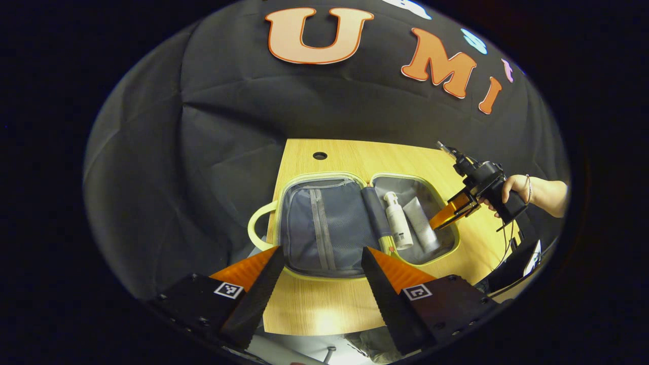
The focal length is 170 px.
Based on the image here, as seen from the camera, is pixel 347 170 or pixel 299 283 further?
pixel 347 170

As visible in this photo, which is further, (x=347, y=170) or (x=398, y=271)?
(x=347, y=170)

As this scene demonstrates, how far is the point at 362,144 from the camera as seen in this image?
0.724 m

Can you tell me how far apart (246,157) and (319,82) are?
477mm

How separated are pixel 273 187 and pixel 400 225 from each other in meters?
0.700

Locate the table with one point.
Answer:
(315, 308)

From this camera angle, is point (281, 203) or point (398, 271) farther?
point (281, 203)

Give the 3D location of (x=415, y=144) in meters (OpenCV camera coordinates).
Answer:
(0.480, -0.244, 0.728)

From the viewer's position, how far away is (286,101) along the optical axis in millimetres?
509

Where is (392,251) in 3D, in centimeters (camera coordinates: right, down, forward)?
(14.2, 15.4, 28.7)

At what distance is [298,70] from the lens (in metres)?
0.402

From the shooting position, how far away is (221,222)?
734mm

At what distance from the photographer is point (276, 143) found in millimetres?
686

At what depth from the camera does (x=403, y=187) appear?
48.5 cm

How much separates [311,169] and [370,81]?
0.424 m

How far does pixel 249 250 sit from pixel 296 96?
1164 mm

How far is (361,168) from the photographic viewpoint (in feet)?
1.934

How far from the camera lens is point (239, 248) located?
36.33 inches
